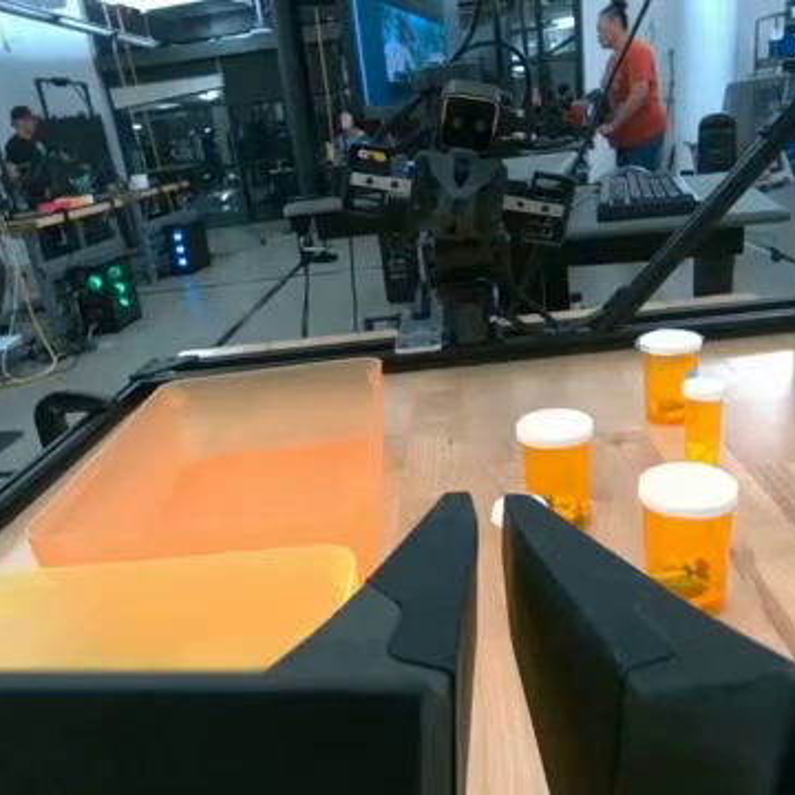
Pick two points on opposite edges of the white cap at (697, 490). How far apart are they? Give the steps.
Actual size ~ 4.4 cm
Opposite edges: (639, 490), (736, 490)
Apparent size = 736 - 639 = 97 px
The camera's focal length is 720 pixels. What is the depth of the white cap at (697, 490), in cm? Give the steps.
Distance = focal length * actual size / apparent size = 720 * 4.4 / 97 = 32.7 cm
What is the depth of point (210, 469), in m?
0.584
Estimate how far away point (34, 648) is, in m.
0.343
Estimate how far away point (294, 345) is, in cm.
84.0
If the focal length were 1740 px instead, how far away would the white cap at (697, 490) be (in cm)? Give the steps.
Distance = focal length * actual size / apparent size = 1740 * 4.4 / 97 = 78.9 cm
